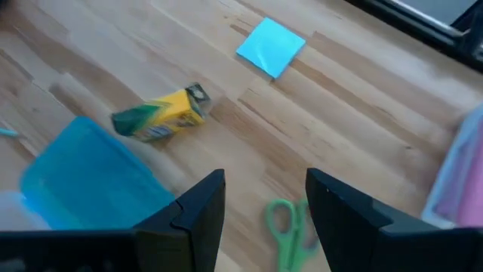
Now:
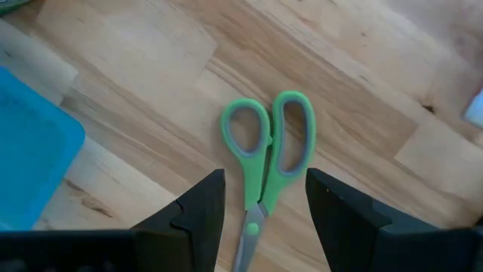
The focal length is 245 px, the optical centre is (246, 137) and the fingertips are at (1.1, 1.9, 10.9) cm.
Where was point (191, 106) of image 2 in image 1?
[248, 202]
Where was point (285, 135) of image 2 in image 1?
[306, 225]
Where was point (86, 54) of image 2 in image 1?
[191, 165]
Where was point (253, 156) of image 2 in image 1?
[285, 235]
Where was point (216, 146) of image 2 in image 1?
[263, 228]
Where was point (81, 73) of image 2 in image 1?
[185, 175]
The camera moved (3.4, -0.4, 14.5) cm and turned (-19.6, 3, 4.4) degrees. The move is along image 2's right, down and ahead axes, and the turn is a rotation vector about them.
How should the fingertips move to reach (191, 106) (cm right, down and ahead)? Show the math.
Match in image 1: (248, 202)
Lens distortion: small
Without the rotation = (248, 202) rotated by (19.6, -3, -4.4) degrees = (237, 117)
Shift in x = 237 − 191 = 46 px
Pixels from centre = 237 − 246 = -9 px
Depth = (focal length × move right − pixels from centre × move ahead) / shift = (245 × 3.4 − (-9) × 14.5) / 46 = (833 − (-130.5)) / 46 = 963.5 / 46 = 20.9 cm
Right of the camera = (x − centre x) × depth / focal length = (191 − 246) × 20.9 / 245 = -4.7 cm
Down from the camera = (y − centre y) × depth / focal length = (106 − 137) × 20.9 / 245 = -2.6 cm
From the fingertips = (right, down, depth) − fingertips = (-4.7, -2.6, 20.9) − (1.1, 1.9, 10.9) = (-5.8, -4.5, 10.0) cm
Would closing now pinch that exact spot? no
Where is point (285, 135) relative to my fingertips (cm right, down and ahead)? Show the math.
Match in image 1: (306, 225)
Lens distortion: small
Without the rotation = (306, 225) rotated by (19.6, -3, -4.4) degrees = (293, 133)
Shift in x = 293 − 285 = 8 px, too small to triangulate
Depth ≈ 20.4 cm
Right of the camera = (x − centre x) × depth / focal length = (285 − 246) × 20.4 / 245 = 3.2 cm
Down from the camera = (y − centre y) × depth / focal length = (135 − 137) × 20.4 / 245 = -0.2 cm
From the fingertips = (right, down, depth) − fingertips = (3.2, -0.2, 20.4) − (1.1, 1.9, 10.9) = (2.1, -2.1, 9.5) cm
Would closing now pinch that exact spot? no
